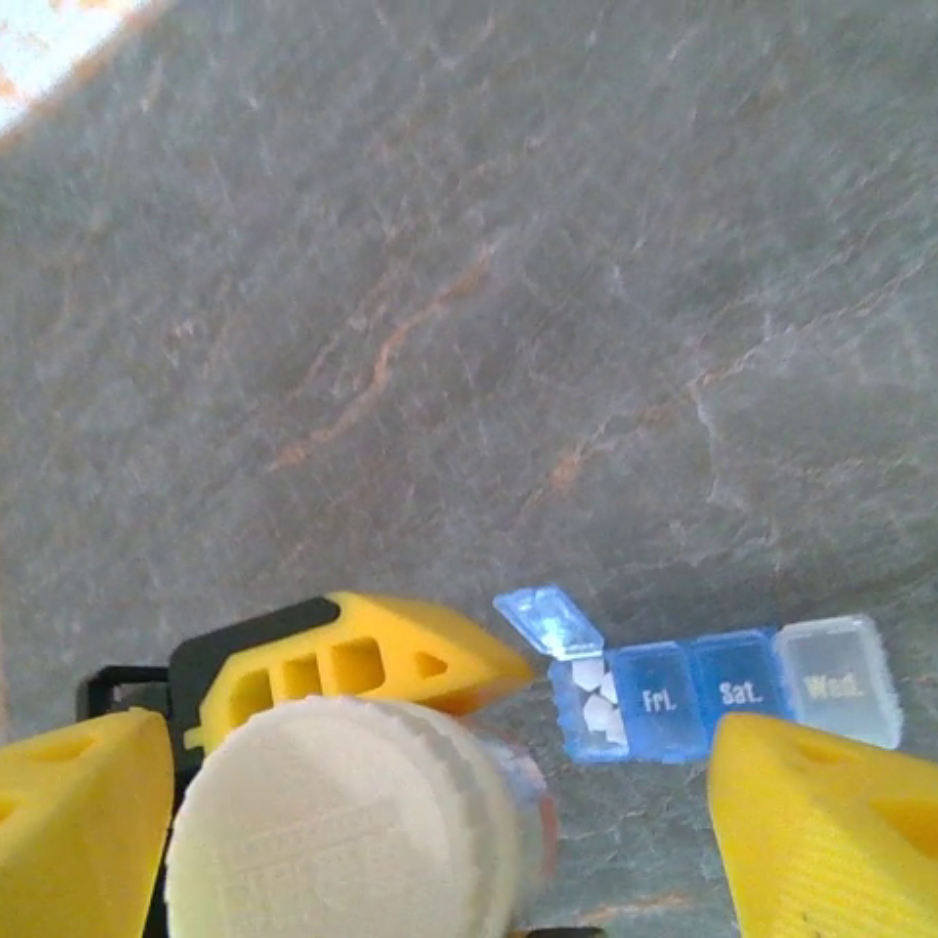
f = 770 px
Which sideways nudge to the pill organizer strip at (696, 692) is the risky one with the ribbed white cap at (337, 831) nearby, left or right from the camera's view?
left

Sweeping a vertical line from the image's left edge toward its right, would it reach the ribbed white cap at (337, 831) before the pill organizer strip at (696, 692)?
yes

